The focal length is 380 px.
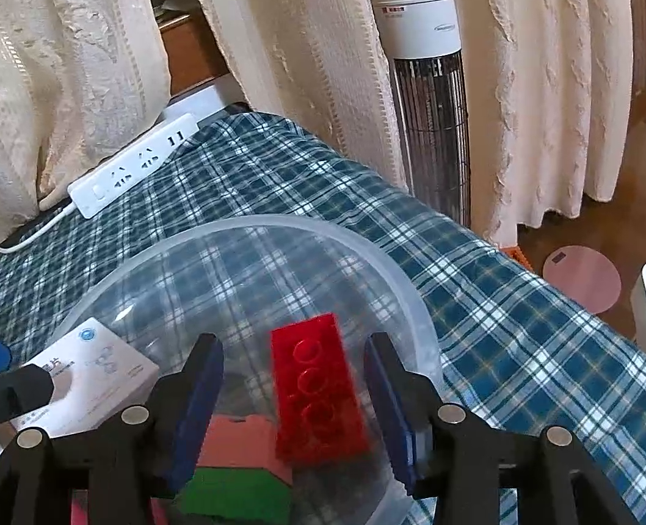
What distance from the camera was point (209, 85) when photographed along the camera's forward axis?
0.513 meters

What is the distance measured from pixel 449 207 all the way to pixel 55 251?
25.29 inches

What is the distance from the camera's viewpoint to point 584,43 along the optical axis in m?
0.686

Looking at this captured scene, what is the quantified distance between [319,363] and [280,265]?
0.097 m

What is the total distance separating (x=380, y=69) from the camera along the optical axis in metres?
0.431

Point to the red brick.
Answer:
[319,395]

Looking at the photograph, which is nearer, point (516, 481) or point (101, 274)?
point (516, 481)

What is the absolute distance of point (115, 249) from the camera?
1.044 feet

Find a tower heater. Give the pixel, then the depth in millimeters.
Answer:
(428,90), 501 millimeters

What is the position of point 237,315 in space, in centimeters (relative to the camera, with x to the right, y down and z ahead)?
(-5.1, 3.2, 22.1)

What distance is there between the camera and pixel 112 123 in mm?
355

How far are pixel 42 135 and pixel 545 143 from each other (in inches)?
44.98

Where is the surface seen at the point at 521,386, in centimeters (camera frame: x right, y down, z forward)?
(8.8, 5.5, 14.3)

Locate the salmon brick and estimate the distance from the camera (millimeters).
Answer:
(245, 438), 130 millimeters

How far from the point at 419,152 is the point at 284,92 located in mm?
234

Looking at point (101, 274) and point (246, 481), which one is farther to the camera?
point (101, 274)

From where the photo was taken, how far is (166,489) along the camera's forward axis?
0.064 m

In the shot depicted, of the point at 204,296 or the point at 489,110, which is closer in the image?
the point at 204,296

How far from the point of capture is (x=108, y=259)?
308 millimetres

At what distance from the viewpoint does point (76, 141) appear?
41.6 cm
